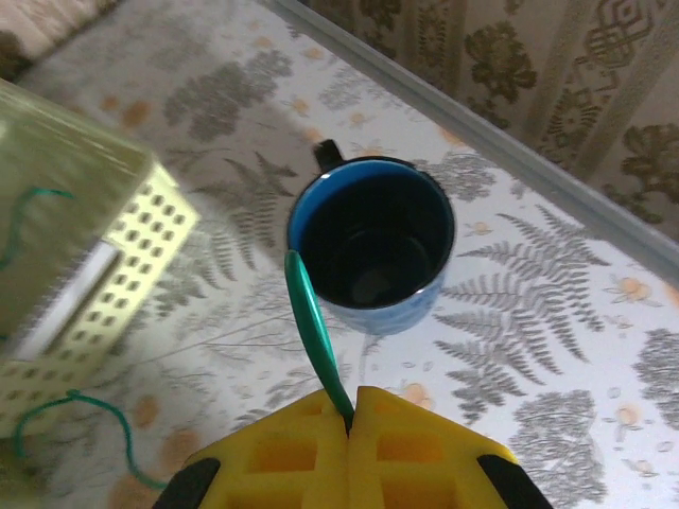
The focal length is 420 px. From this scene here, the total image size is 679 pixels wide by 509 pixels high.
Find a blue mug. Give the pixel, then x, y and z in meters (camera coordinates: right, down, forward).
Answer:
[387, 313], at (0.023, 0.030, 0.208)

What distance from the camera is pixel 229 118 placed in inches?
14.79

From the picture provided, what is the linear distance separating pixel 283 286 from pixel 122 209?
117 millimetres

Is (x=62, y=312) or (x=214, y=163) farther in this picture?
(x=214, y=163)

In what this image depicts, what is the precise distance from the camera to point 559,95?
298mm

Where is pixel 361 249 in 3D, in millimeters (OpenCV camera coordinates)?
(13, -3, 295)

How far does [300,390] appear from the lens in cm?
27.4

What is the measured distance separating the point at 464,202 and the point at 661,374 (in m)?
0.161

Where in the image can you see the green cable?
[309, 318]

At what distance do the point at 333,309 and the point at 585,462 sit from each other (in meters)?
0.169

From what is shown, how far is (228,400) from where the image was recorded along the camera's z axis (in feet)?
0.919

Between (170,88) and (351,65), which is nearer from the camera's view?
(351,65)

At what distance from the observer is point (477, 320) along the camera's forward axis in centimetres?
27.2

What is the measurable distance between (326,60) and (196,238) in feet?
0.659

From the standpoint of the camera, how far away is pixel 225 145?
1.194 feet

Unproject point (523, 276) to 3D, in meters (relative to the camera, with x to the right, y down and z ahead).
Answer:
(0.122, 0.015, 0.278)

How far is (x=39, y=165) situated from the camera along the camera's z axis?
390mm

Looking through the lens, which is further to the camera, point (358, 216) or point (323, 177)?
point (358, 216)

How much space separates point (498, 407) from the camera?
0.822ft
